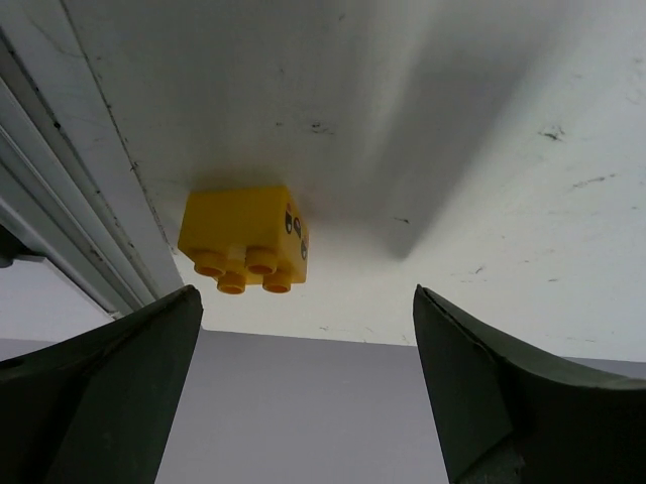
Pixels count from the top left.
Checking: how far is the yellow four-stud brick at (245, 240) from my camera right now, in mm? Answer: I'd estimate 112 mm.
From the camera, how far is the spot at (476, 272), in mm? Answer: Looks like 171 mm.
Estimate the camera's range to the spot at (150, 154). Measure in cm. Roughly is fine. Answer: Its depth is about 11 cm.
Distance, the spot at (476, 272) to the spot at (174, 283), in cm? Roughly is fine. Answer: It comes to 16 cm.
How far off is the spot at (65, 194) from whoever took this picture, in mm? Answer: Its depth is about 144 mm.
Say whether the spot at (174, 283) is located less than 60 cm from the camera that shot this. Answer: Yes.
